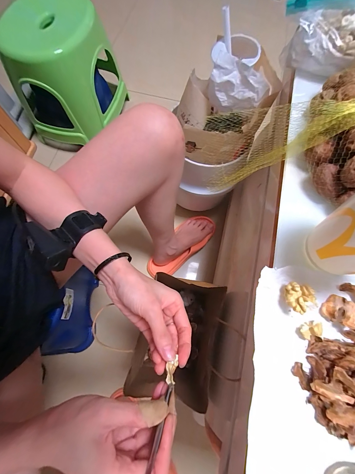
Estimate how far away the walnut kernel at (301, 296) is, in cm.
21.0
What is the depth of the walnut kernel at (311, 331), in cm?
20.8
